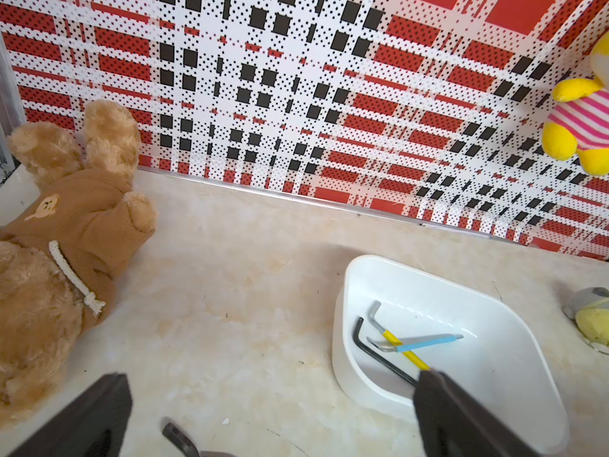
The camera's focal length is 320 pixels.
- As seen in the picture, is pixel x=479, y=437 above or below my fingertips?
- below
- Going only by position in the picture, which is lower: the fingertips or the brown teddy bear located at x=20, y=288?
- the fingertips
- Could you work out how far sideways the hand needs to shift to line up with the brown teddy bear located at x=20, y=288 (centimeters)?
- 19.7 cm to the left
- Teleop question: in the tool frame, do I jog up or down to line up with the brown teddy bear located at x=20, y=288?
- down
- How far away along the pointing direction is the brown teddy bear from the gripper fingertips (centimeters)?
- 13.4 cm
